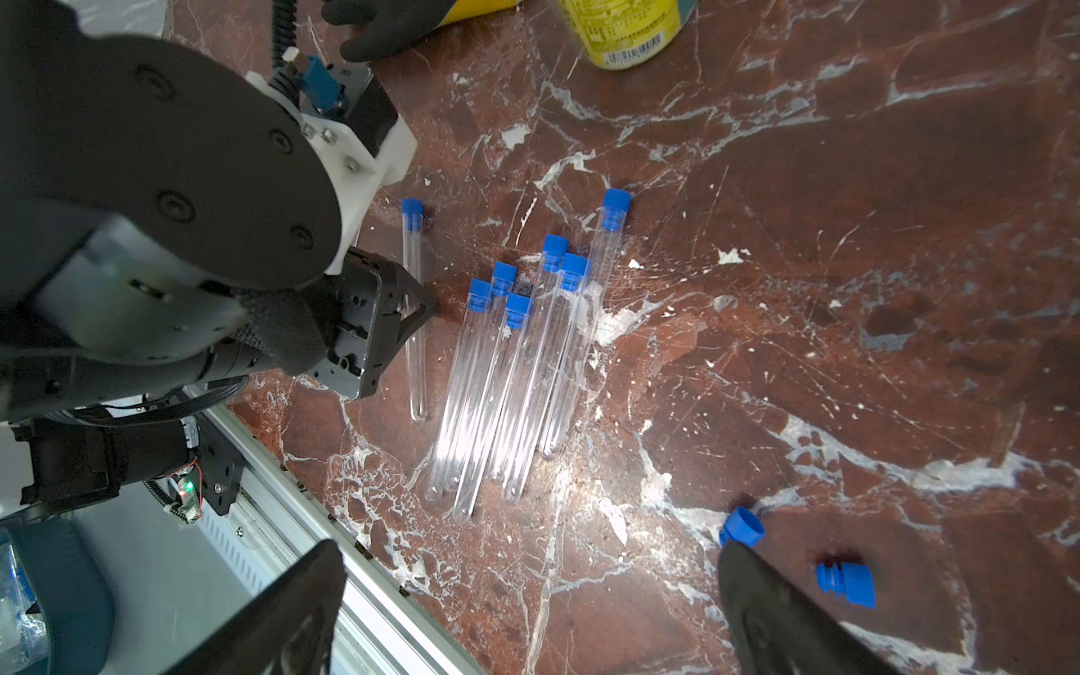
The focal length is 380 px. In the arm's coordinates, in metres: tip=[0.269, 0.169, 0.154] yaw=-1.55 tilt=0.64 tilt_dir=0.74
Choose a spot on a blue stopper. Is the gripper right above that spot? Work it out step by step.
Blue stopper: pixel (845, 577)
Spot straight below the gripper: (638, 430)
Gap right in the picture ≈ 0.096 m
Gap up in the picture ≈ -0.051 m
Picture right, in the arm's axes = (cos(yaw), sin(yaw)) = (cos(-1.55), sin(-1.55)) = (0.021, -1.000)
Picture up, in the arm's axes = (-sin(yaw), cos(yaw)) = (1.000, 0.021)
Move = gap right × picture right + gap up × picture up = 0.096 × (0.021, -1.000) + (-0.051) × (1.000, 0.021) = (-0.049, -0.097) m
Goal = tip + move = (0.269, 0.169) + (-0.049, -0.097) = (0.220, 0.072) m
Distance to move = √((-0.049)² + (-0.097)²) = 0.109 m
Lined up (within 0.02 m)? 0.109 ≥ 0.02, so no
